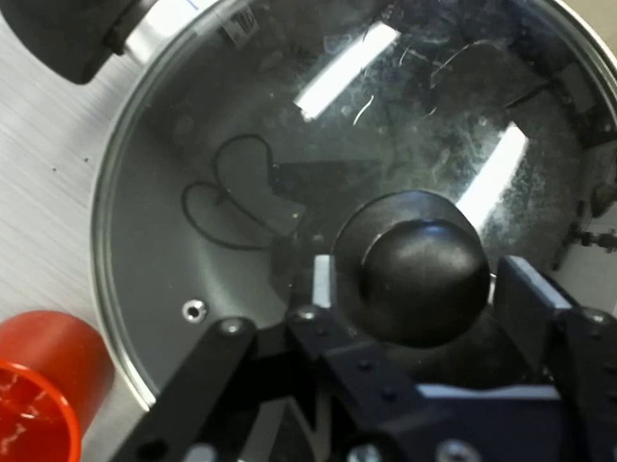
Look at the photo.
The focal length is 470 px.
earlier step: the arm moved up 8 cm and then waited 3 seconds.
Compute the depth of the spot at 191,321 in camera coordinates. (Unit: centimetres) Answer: 20.8
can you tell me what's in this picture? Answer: a black robot gripper is over a clear, round lid with a black knob, with a red cup-like object beside it on a grey metal surface.
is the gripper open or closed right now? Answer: it's open, with its fingers spread apart.
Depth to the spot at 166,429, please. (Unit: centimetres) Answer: 8.5
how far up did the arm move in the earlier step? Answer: it moved up 8 cm.
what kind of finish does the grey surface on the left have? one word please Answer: brushed
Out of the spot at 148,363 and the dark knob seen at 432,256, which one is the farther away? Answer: spot at 148,363
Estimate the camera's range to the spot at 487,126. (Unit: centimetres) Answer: 20.0
